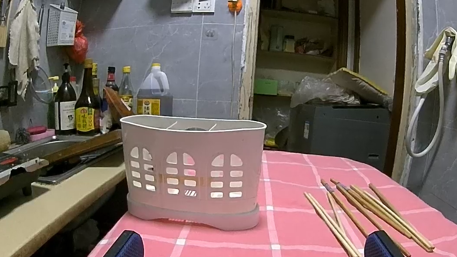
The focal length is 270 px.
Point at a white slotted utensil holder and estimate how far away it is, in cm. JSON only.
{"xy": [193, 169], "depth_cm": 30.4}
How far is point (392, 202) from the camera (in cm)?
42.8
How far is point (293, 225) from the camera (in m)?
0.343
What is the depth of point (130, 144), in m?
0.309
